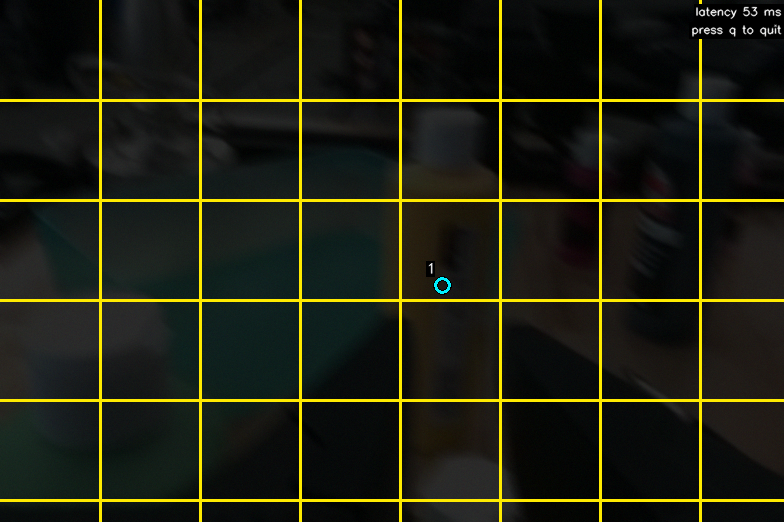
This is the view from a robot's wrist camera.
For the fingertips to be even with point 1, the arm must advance twenty-one centimetres.
